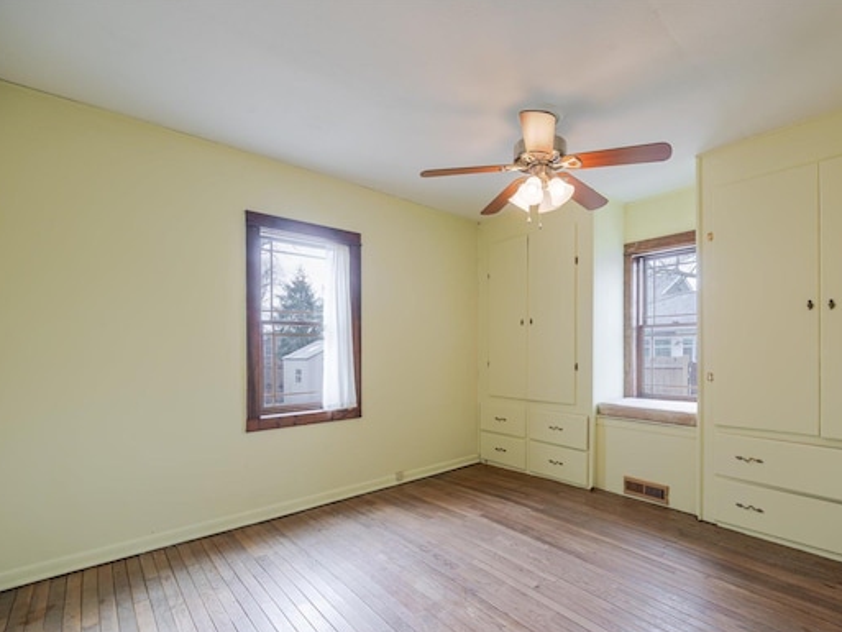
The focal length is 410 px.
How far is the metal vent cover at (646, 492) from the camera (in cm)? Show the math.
Edge pixels: (623, 483), (668, 496)
Real size ≈ 37.1 cm
Size in pixels = sqrt((668 - 623)^2 + (496 - 483)^2) = 47 px
Distance from the camera = focal length * real size / size in pixels = 410 * 37.1 / 47 = 323.6 cm
